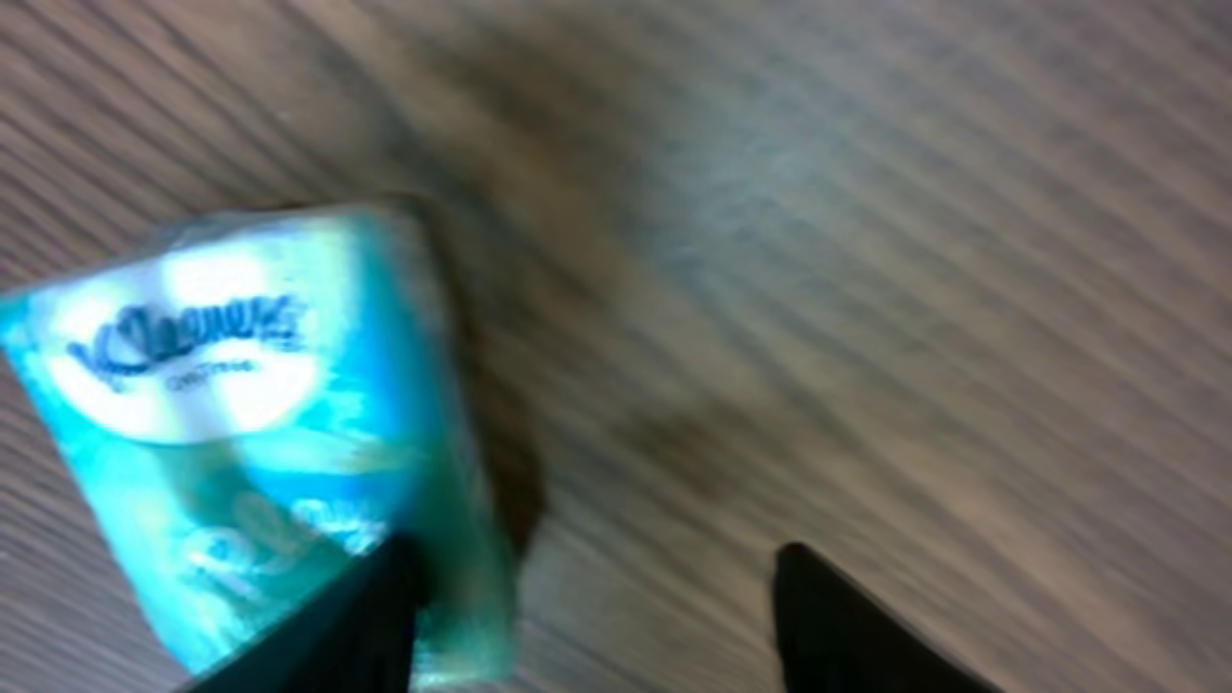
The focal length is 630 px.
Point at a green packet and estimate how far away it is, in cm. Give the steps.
Position in the image: (233, 359)
Endpoints: (97, 513), (462, 417)
Size in pixels = √((462 - 97)² + (513 - 417)²) = 377 px
Physical size ≈ 5.2 cm
Distance from the camera = focal length × physical size / size in pixels = 630 × 5.2 / 377 = 8.7 cm
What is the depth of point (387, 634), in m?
0.080
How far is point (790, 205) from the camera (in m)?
0.107
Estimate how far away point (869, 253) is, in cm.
11.0
